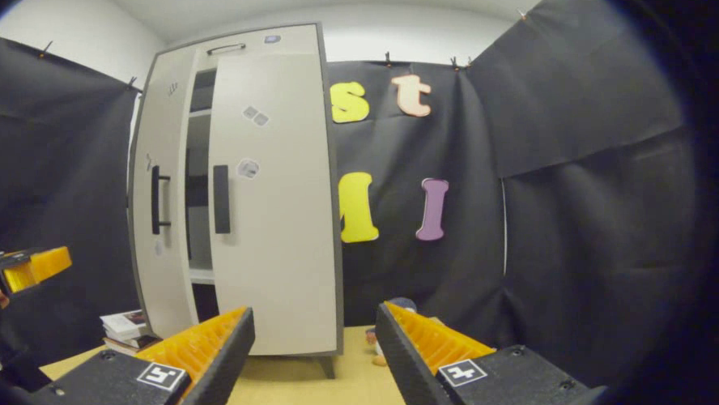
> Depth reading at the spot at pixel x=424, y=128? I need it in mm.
1094
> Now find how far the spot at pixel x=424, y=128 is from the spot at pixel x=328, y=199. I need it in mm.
758
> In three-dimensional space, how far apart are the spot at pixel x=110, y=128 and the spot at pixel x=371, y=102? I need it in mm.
1291
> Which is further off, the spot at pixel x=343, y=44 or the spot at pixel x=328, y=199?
spot at pixel x=343, y=44
